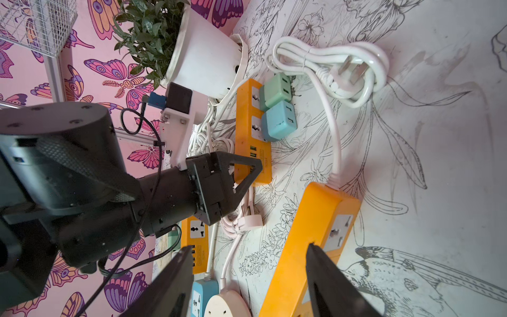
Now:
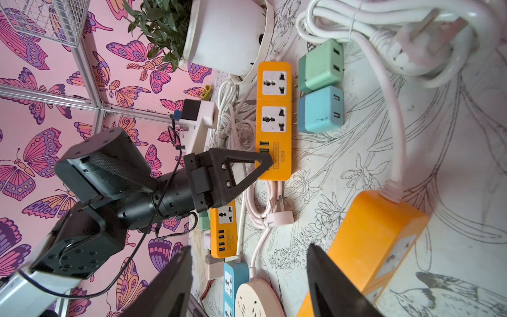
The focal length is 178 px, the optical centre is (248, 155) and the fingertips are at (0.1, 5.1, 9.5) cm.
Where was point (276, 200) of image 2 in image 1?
[247, 207]
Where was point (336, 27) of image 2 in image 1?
[294, 64]
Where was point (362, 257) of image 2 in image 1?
[313, 235]
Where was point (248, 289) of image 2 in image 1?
[218, 299]
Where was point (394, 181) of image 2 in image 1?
[335, 173]
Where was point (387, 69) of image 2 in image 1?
[327, 94]
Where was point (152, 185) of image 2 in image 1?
[135, 192]
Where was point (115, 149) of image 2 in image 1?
[90, 138]
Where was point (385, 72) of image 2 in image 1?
[326, 95]
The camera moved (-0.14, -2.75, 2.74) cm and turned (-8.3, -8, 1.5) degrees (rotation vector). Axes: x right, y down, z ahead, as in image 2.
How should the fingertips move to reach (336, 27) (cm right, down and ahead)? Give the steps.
Match in image 1: (294, 64)
Lens distortion: small, but non-square pixels can throw off triangulation
Depth by eye ≈ 19.3 cm
Right of the camera ≈ 9.5 cm
Down from the camera ≈ -12.9 cm
From the fingertips = (right, down, depth) - fingertips = (9.5, -12.9, 19.3) - (0.1, 5.1, 9.5) = (9.4, -18.0, 9.8) cm
Is that point where the fingertips would close? no
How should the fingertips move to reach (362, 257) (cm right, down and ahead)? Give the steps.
Match in image 1: (313, 235)
Lens distortion: small
With the camera's turn undone = (313, 235) rotated by (8.3, 8, -1.5) degrees = (340, 208)
Shift in y = 208 - 257 = -49 px
Pixels from centre = 208 - 155 = 53 px
Depth = (focal length · move down - pixels from centre · move ahead) / shift = (178 · (-2.75) - 53 · 2.74) / (-49) = (-489.5 - 145.22) / (-49) = -634.72 / (-49) = 13.0 cm
Right of the camera ≈ 8.3 cm
Down from the camera ≈ 7.0 cm
From the fingertips = (right, down, depth) - fingertips = (8.3, 7.0, 13.0) - (0.1, 5.1, 9.5) = (8.2, 1.9, 3.5) cm
Is that point where the fingertips would close? no
